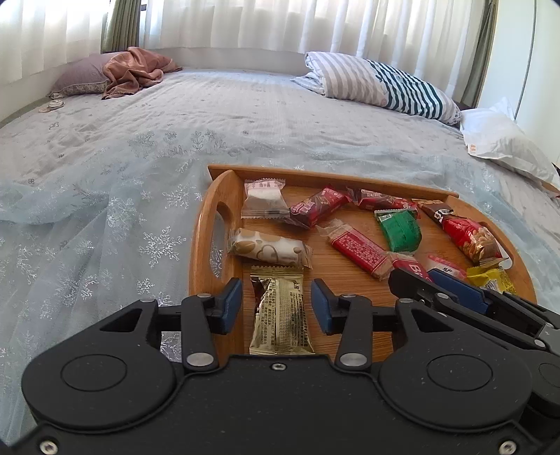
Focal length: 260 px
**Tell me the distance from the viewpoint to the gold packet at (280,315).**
Roughly 15.9 centimeters.

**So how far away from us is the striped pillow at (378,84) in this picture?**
Roughly 101.3 centimeters.

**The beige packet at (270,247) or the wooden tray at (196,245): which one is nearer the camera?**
The wooden tray.

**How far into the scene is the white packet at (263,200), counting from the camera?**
Roughly 25.1 centimeters.

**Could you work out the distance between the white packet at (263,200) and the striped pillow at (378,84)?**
Roughly 107.6 centimeters.

